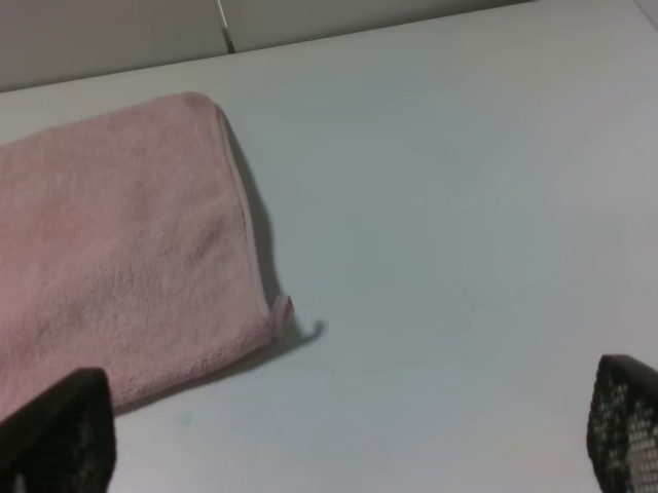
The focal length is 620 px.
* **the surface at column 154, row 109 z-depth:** 60 centimeters.
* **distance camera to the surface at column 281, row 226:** 50 centimeters.
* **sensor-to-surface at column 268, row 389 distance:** 41 centimeters.
